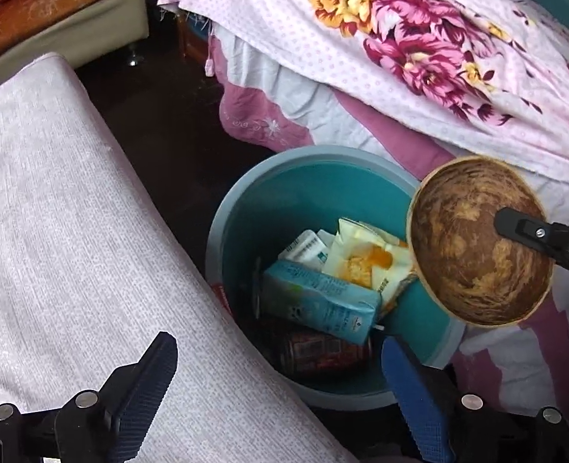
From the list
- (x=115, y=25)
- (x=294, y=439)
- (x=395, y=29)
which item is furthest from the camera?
(x=115, y=25)

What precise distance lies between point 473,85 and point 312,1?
0.215 m

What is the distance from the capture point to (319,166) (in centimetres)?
30.0

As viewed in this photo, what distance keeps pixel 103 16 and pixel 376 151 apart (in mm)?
929

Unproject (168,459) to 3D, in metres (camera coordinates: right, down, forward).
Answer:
(-0.058, 0.112, 0.118)

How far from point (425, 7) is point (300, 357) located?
40.8 cm

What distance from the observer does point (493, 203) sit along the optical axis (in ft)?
0.569

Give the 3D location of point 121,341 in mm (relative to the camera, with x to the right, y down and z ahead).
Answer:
(-87, 57, 144)

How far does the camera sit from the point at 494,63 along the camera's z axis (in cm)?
23.1

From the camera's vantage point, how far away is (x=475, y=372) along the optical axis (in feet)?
1.435

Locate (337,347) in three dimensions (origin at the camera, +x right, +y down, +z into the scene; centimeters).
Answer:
(5.6, 12.0, 30.7)

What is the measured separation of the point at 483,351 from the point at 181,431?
484 millimetres

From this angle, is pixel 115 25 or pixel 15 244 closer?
pixel 15 244

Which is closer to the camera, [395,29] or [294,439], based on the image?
[294,439]

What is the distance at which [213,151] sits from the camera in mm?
866

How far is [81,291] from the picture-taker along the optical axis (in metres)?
0.151

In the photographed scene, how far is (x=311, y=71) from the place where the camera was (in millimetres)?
359

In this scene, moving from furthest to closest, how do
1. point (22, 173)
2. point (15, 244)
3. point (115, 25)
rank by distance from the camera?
point (115, 25), point (22, 173), point (15, 244)

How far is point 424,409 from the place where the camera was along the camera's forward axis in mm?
72

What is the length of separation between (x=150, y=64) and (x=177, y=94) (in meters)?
0.246

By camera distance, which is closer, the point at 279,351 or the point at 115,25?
the point at 279,351

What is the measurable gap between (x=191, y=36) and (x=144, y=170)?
39.6 cm

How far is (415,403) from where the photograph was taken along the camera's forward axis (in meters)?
0.077
